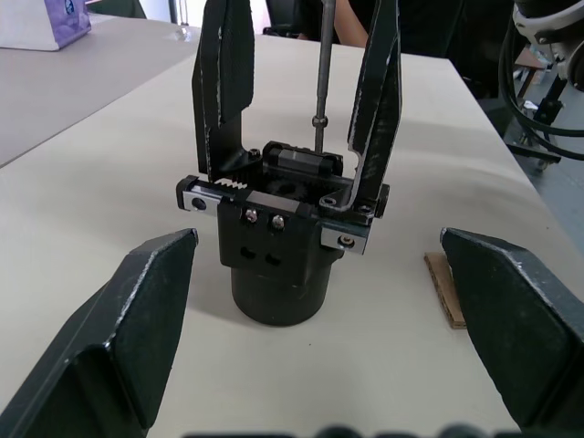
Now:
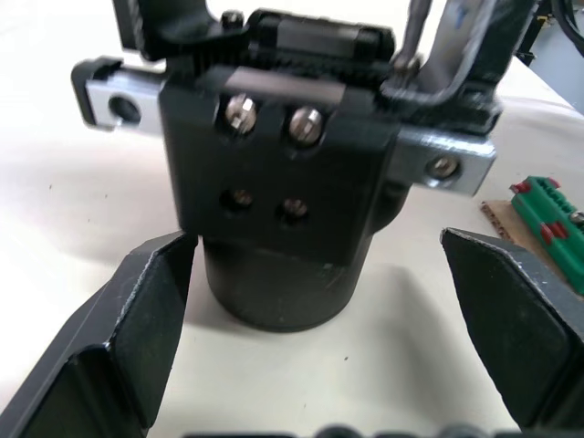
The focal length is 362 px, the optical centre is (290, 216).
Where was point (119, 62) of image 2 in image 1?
[197, 178]
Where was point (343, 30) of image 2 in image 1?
[314, 158]
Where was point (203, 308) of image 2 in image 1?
[229, 310]
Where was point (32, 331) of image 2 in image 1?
hidden
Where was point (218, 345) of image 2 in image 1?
[236, 331]
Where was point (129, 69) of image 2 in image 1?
[201, 182]
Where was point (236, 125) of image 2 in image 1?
[249, 219]
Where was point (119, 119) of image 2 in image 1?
[196, 208]
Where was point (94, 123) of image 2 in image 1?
[183, 208]
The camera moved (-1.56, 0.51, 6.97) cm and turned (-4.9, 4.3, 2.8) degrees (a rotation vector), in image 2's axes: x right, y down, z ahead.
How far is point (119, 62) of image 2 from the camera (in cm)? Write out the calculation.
In image 1: (197, 178)
Lens distortion: small
With the camera's turn undone = (197, 178) rotated by (4.9, -4.3, -2.8) degrees = (163, 151)
Parallax in y = 151 - 62 = 89 px
Pixels from centre = 151 - 216 = -65 px
Depth = (focal length · move down - pixels from centre · move ahead) / parallax = (362 · 0.51 - (-65) · 6.97) / 89 = (184.62 - (-453.05)) / 89 = 637.67 / 89 = 7.2 cm
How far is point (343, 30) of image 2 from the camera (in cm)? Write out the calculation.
In image 1: (314, 158)
Lens distortion: small
With the camera's turn undone = (314, 158) rotated by (4.9, -4.3, -2.8) degrees = (283, 125)
Parallax in y = 125 - 30 = 95 px
Pixels from centre = 125 - 216 = -91 px
Depth = (focal length · move down - pixels from centre · move ahead) / parallax = (362 · 0.51 - (-91) · 6.97) / 95 = (184.62 - (-634.27)) / 95 = 818.89 / 95 = 8.6 cm
